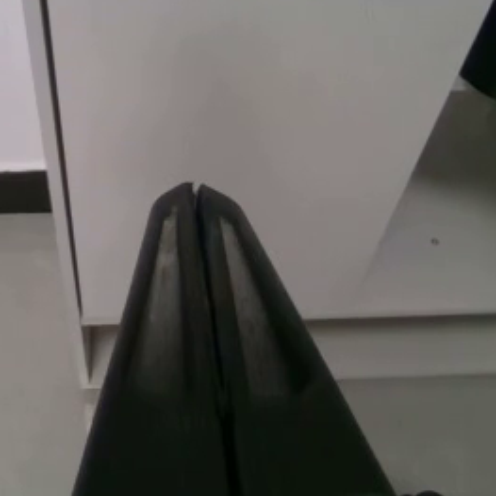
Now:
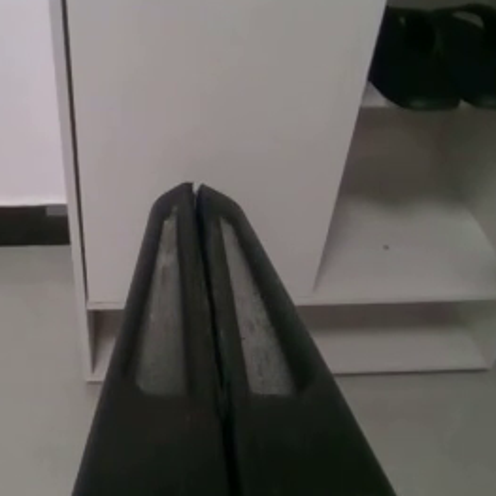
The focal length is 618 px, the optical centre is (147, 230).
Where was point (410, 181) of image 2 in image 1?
[466, 155]
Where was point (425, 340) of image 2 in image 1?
[467, 338]
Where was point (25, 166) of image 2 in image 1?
[7, 129]
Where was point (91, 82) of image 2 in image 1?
[78, 71]
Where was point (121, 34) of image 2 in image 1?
[120, 9]
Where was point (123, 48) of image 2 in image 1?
[122, 27]
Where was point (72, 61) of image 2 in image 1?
[51, 45]
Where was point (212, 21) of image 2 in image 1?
out of view
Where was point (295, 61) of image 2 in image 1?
[359, 45]
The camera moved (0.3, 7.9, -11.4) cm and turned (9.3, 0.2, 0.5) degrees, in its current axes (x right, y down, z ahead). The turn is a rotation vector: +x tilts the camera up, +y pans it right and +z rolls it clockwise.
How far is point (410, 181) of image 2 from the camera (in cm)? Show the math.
In image 1: (466, 155)
Lens distortion: small
Corrected for the turn = (466, 155) rotated by (-9.3, -0.2, -0.5) degrees = (461, 253)
Disparity in y = 253 − 181 = 72 px
Pixels from centre = 253 − 230 = 23 px
Depth = (focal length × move down − pixels from centre × move ahead) / disparity = (618 × 7.9 − 23 × (-11.4)) / 72 = (4882.2 − (-262.2)) / 72 = 5144.4 / 72 = 71.4 cm
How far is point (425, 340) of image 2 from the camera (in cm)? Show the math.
In image 1: (467, 338)
Lens distortion: small
Corrected for the turn = (467, 338) rotated by (-9.3, -0.2, -0.5) degrees = (479, 442)
Disparity in y = 442 − 340 = 102 px
Pixels from centre = 442 − 230 = 212 px
Depth = (focal length × move down − pixels from centre × move ahead) / disparity = (618 × 7.9 − 212 × (-11.4)) / 102 = (4882.2 − (-2416.8)) / 102 = 7299 / 102 = 71.6 cm
